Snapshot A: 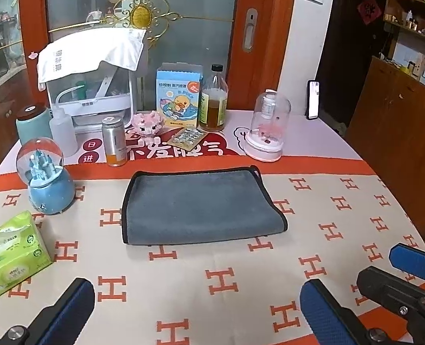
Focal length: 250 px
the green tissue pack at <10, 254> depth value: 27.1 cm
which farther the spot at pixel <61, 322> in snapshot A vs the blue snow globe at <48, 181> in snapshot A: the blue snow globe at <48, 181> in snapshot A
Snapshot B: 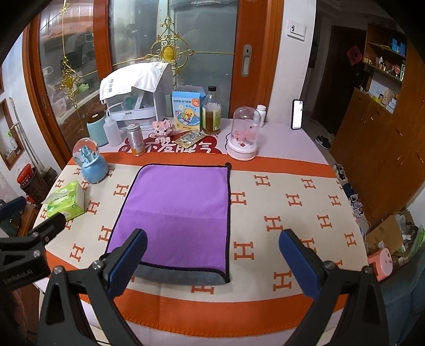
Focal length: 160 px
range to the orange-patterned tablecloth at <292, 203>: 43.6 cm
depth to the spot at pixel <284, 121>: 76.7 cm
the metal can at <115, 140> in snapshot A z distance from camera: 52.0 cm
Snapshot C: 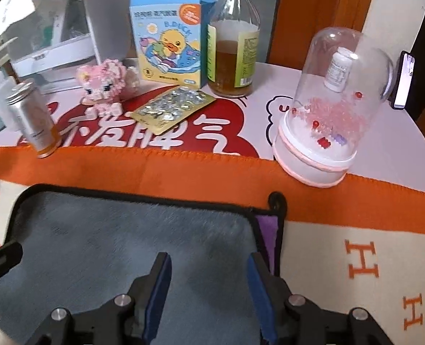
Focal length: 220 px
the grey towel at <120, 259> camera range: 17.5 cm
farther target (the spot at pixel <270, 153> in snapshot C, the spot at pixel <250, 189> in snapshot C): the spot at pixel <270, 153> in snapshot C
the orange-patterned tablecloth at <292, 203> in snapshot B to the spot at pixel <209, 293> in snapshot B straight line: 33.2 cm
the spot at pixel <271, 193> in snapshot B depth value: 45.8 cm
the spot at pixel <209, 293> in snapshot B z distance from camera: 27.8 cm
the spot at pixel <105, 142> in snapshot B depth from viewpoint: 59.3 cm
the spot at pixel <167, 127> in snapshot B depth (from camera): 57.8 cm
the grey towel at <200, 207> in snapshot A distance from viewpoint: 46.9 cm
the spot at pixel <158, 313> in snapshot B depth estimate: 23.7 cm
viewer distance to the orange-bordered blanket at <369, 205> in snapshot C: 23.0 cm
